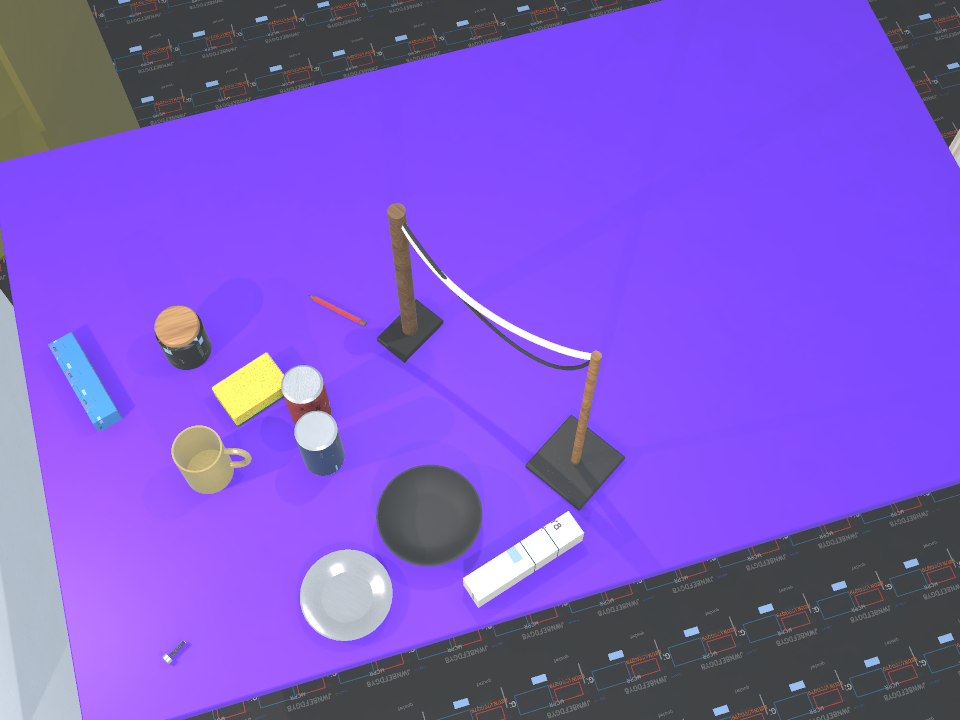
(1) The sponge @ (250, 389) width?
Solution: 8 centimeters
(2) The mug width?
Solution: 11 centimeters
(3) What's the straight distance from the mug @ (202, 454) over to the sponge @ (250, 389)?
Solution: 13 centimeters
(4) Measure the sponge @ (250, 389) for me, longest side.
Solution: 11 centimeters
